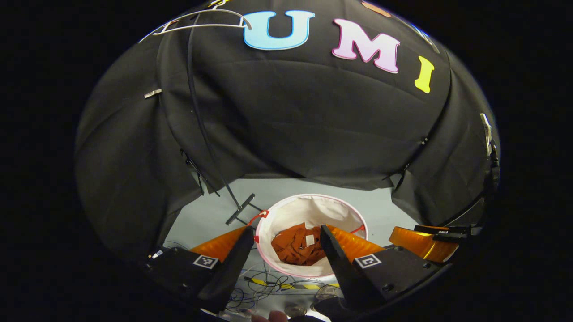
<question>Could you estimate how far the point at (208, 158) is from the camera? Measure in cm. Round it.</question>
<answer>About 86 cm from the camera.</answer>
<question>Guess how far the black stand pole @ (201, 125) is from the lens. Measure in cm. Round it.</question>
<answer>Depth: 44 cm.</answer>
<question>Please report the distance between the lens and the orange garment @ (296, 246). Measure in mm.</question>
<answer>Close to 470 mm.</answer>
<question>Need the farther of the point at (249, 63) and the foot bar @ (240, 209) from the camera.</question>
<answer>The foot bar @ (240, 209) is farther.</answer>
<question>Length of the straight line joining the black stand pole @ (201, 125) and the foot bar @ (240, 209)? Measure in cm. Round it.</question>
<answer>Roughly 70 cm in a straight line.</answer>
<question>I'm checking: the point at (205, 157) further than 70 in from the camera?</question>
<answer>No</answer>
